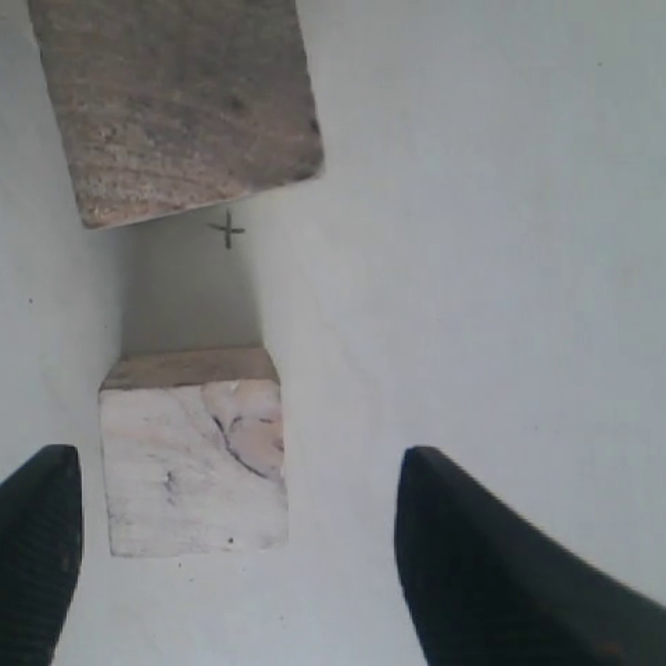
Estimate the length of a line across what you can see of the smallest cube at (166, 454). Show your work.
True span ≈ 3.9 cm
Edges: (102, 459), (282, 446)
Span in the image = √((282 - 102)² + (459 - 446)²) = 180 px
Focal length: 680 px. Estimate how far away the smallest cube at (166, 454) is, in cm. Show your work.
Depth = focal length × true span / span in the image = 680 × 3.9 / 180 = 14.7 cm
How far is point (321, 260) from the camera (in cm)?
18.2
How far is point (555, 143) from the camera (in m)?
0.181
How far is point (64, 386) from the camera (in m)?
0.184
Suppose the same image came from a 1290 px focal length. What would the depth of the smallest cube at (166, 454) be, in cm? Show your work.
Depth = focal length × true span / span in the image = 1290 × 3.9 / 180 = 27.9 cm
